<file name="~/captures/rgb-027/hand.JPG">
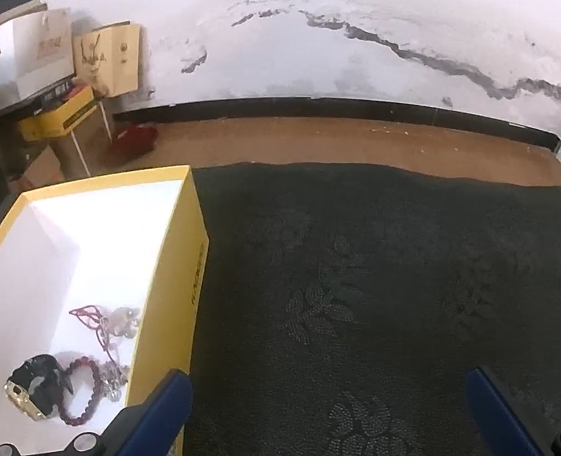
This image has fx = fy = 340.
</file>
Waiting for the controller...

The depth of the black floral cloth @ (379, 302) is 0.328 metres.
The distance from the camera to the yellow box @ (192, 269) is 0.319 metres.
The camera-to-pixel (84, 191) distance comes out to 0.338 metres.
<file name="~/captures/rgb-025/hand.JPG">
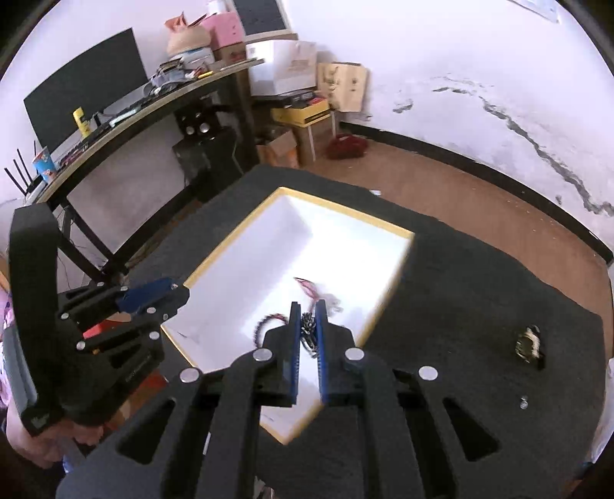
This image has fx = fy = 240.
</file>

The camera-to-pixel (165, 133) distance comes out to 1.026 metres.
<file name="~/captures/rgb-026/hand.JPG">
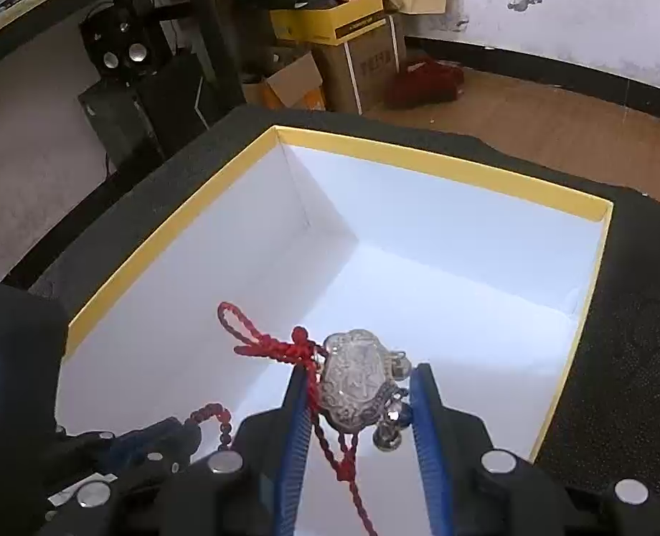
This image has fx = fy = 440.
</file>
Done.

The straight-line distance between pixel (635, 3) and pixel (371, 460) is 1.454 metres.
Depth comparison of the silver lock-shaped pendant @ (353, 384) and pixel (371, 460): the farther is pixel (371, 460).
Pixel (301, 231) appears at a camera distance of 0.380 metres.
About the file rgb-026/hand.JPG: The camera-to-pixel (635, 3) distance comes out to 0.918 metres.
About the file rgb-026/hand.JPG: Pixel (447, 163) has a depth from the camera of 0.246 metres.
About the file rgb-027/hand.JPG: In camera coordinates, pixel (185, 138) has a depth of 1.539 metres.
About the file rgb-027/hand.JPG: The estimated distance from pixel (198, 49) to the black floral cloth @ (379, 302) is 1.500 metres.
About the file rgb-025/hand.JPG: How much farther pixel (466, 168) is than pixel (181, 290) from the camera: 1.042 metres.
